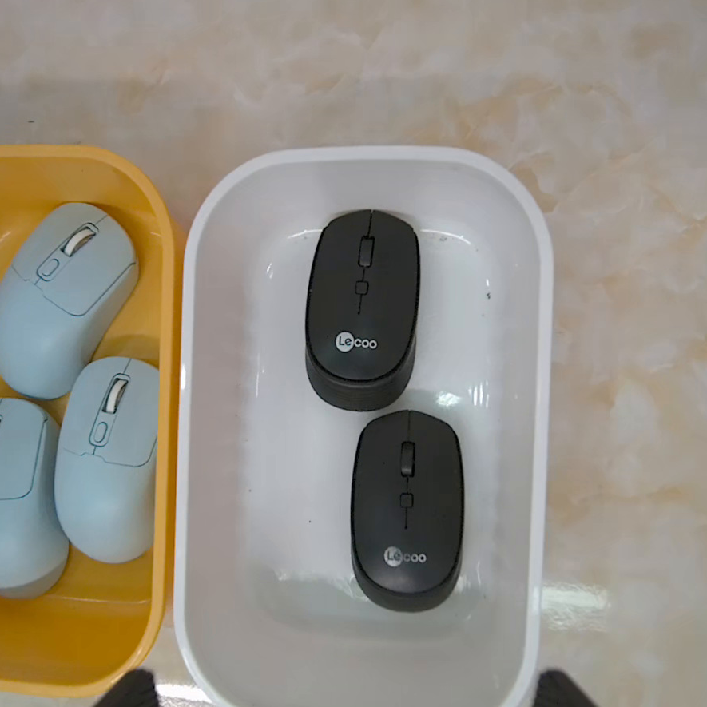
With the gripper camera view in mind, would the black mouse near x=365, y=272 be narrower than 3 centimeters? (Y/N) N
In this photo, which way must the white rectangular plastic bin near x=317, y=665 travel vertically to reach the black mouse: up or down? up
